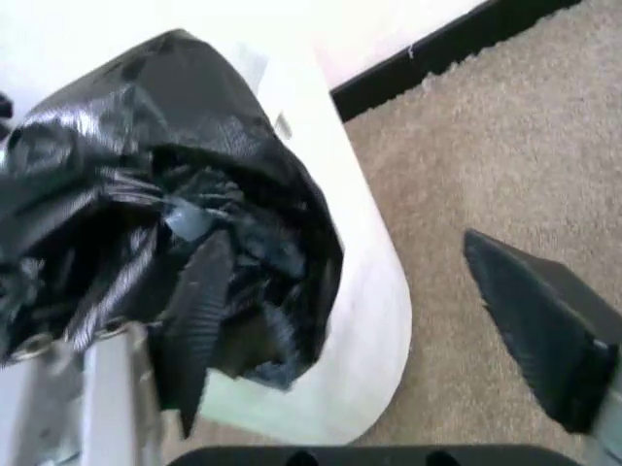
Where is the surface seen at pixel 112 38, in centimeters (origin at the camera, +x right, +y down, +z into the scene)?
(-31.8, -24.1, 50.7)

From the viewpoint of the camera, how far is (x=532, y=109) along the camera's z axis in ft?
1.177

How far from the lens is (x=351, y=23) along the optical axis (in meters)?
0.448

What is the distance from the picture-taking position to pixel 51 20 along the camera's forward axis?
0.499 metres

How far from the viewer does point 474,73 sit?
16.75 inches

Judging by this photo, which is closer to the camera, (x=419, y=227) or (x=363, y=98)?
(x=419, y=227)

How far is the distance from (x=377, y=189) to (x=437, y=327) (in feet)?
0.575

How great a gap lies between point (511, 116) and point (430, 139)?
0.095 m

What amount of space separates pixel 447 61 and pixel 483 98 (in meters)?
0.077

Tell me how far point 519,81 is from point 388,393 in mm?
324

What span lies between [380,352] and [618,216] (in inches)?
8.86

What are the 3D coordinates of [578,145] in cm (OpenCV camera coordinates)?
(27.3, -6.8, 31.3)

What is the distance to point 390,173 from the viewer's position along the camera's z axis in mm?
444

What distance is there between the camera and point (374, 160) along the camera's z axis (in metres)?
0.469

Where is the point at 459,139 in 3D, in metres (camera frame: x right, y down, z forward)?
(0.194, -0.092, 0.401)

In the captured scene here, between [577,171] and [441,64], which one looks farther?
[441,64]

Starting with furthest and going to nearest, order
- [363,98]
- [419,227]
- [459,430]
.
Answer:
[363,98], [419,227], [459,430]

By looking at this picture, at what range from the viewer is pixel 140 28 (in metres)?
0.492

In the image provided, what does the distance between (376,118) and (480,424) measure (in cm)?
35.6

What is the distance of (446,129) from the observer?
41.7 centimetres

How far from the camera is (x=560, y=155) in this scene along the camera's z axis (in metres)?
0.319

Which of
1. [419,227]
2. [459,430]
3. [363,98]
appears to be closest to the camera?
[459,430]

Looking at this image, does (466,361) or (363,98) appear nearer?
(466,361)
